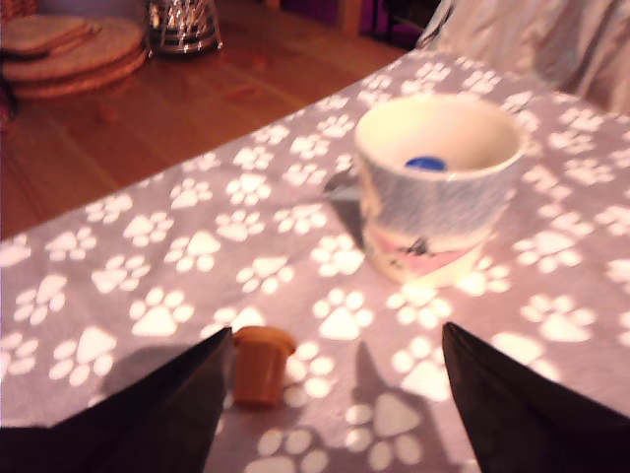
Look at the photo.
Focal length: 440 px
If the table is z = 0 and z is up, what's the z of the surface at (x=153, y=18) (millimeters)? about 45 mm
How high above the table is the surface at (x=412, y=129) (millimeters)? about 60 mm
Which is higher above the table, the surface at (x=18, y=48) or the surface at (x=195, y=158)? the surface at (x=18, y=48)
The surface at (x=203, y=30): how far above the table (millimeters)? about 28 mm
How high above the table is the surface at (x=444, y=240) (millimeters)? about 37 mm
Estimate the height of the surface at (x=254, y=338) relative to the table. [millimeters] about 24 mm
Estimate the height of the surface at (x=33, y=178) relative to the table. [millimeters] about 0 mm
